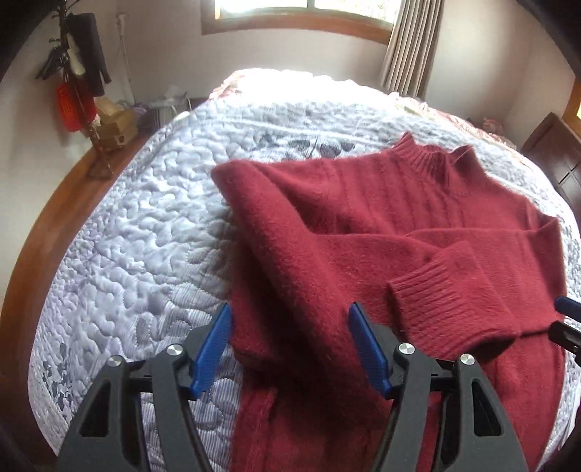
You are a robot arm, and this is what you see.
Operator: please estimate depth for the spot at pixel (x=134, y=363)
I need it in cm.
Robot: 6.5 cm
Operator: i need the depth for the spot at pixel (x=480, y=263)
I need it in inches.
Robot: 6.9 in
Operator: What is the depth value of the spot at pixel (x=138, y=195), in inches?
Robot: 8.6 in
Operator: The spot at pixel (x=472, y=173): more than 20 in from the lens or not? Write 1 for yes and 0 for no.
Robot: 0
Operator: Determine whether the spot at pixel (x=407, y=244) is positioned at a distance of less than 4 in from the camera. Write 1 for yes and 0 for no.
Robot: 0
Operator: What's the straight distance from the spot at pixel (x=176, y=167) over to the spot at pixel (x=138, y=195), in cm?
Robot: 5.9 cm
